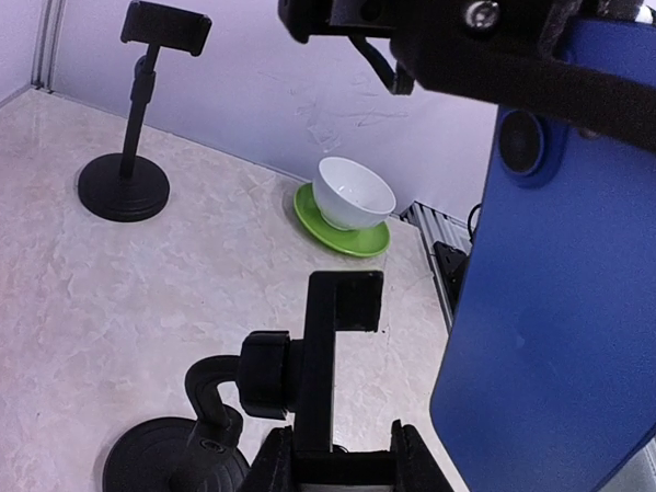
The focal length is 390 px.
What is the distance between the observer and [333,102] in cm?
59.6

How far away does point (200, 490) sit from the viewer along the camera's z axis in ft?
0.749

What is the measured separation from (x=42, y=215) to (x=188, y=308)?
193 mm

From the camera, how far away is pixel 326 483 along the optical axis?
77 millimetres

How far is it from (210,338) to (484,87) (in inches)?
12.75

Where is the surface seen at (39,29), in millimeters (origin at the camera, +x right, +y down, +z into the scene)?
(-473, -355, 439)

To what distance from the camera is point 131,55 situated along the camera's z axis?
0.517m

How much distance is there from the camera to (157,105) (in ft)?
1.890

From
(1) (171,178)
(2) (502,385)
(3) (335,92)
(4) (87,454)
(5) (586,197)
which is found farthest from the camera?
(3) (335,92)

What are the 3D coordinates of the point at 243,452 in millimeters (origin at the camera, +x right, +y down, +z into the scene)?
(-67, 161, 271)

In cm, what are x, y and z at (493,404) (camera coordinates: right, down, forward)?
(4.8, 4.6, 9.8)

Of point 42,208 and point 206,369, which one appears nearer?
point 206,369

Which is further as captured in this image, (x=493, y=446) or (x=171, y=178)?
(x=171, y=178)

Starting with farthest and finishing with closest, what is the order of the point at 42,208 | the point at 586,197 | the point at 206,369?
the point at 42,208
the point at 206,369
the point at 586,197

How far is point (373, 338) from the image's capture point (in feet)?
1.392

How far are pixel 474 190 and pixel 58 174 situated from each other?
27.34 inches

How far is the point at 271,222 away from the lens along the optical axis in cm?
49.1

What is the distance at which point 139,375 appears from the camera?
276 mm

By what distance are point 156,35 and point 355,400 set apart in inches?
14.85

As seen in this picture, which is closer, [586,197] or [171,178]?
[586,197]

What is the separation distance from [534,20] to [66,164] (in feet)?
1.624

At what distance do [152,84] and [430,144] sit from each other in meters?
0.473

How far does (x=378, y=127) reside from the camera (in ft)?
2.051
